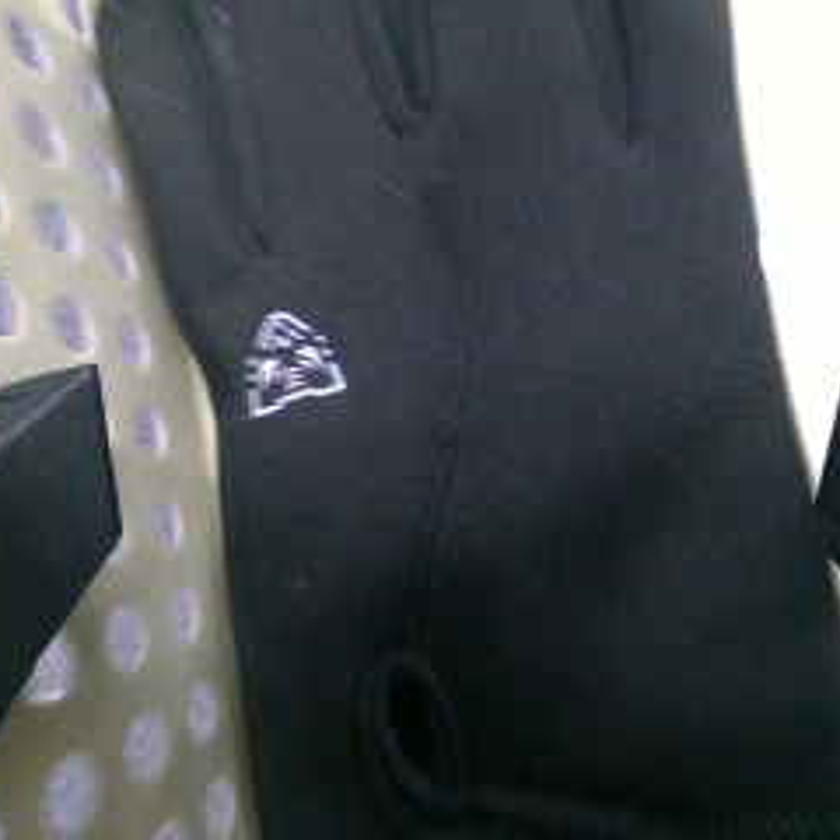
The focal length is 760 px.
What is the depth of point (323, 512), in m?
0.106
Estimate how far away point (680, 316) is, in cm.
10.2
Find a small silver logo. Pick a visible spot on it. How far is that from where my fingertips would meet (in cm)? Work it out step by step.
Where the fingertips would meet: at (450, 387), depth ≈ 10.8 cm
Small silver logo: at (295, 372), depth ≈ 10.4 cm
Forward = object depth - fingertip depth = 10.4 - 10.8 = -0.4 cm
Right of the fingertips ≈ -2.1 cm
Down from the fingertips ≈ -0.2 cm
Straight-line distance = √(forward² + right² + down²) = √((-0.4)² + (-2.1)² + (-0.2)²) = 2.1 cm
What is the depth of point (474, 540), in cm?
10.4
